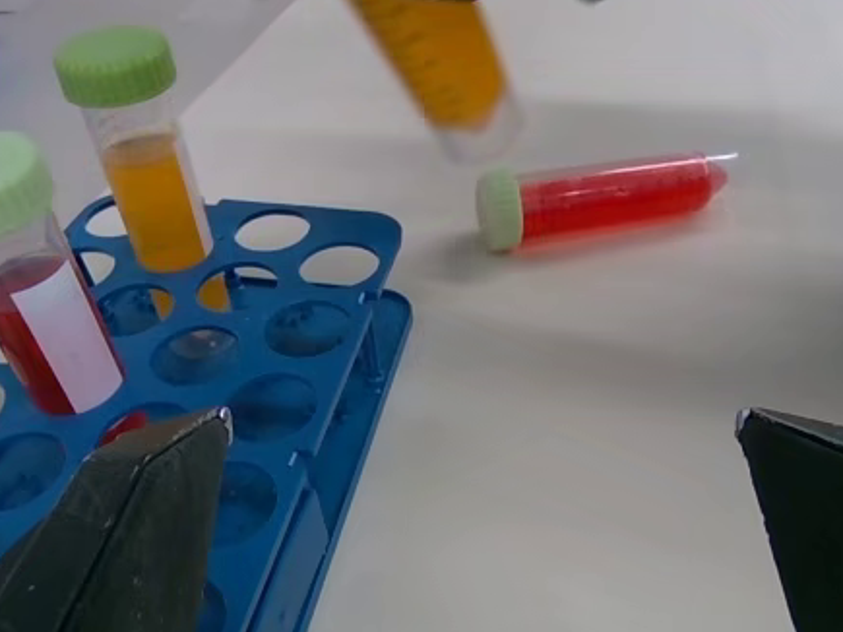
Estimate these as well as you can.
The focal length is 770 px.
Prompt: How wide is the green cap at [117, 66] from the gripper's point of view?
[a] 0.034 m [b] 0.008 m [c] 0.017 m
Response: a

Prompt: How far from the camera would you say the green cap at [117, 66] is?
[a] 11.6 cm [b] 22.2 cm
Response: b

